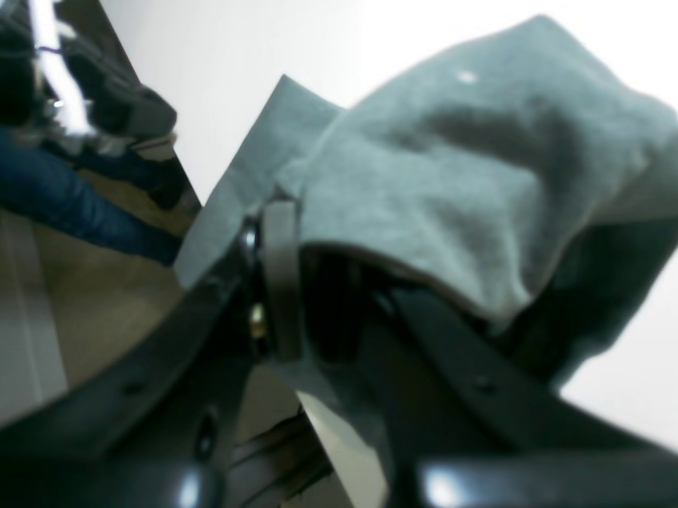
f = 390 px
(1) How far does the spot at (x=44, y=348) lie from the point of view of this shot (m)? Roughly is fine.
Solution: 1.2
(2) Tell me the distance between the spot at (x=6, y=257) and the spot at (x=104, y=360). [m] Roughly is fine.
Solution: 0.5
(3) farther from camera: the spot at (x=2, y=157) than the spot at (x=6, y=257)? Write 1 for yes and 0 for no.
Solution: 0
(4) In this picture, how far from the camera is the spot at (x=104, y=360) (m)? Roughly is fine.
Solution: 1.2
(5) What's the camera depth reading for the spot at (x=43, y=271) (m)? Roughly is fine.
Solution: 1.3
